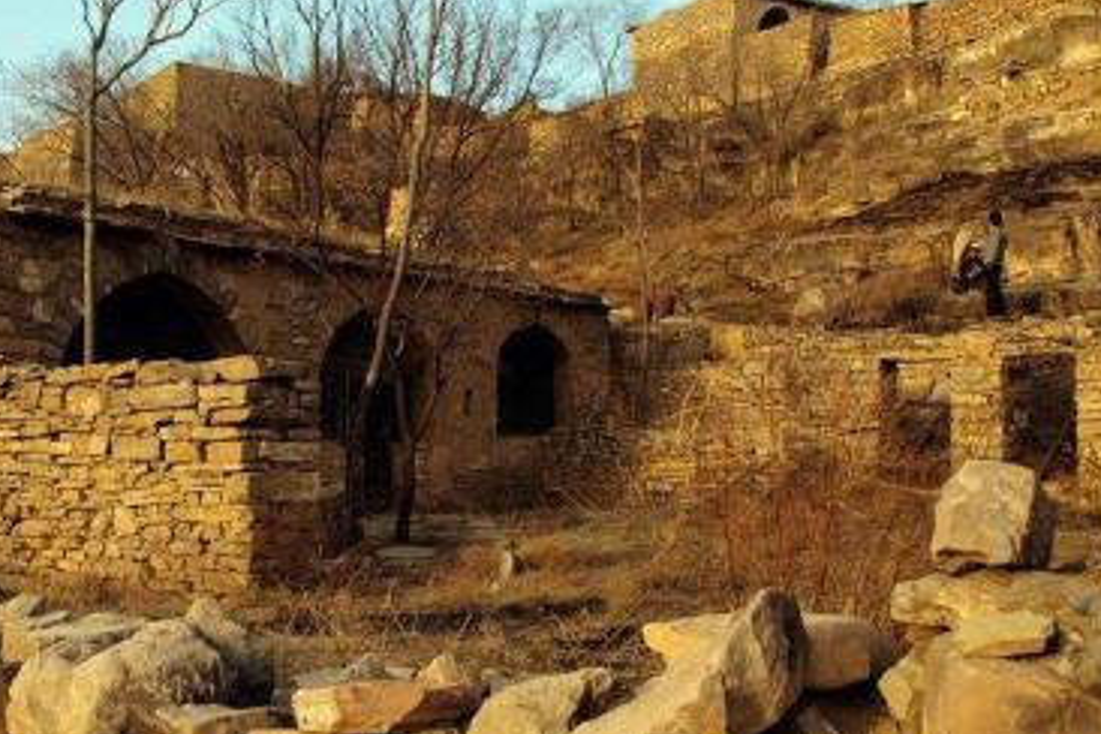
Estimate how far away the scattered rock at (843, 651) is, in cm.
259.2
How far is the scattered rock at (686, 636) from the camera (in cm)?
297.5
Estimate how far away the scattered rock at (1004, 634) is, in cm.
230.1
